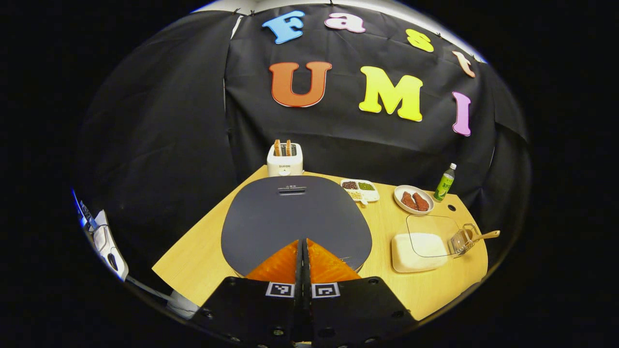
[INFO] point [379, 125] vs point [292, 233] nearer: point [292, 233]
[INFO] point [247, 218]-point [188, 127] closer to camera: point [247, 218]
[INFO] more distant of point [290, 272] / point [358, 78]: point [358, 78]
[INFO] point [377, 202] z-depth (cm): 53.8
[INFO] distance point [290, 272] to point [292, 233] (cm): 8.2
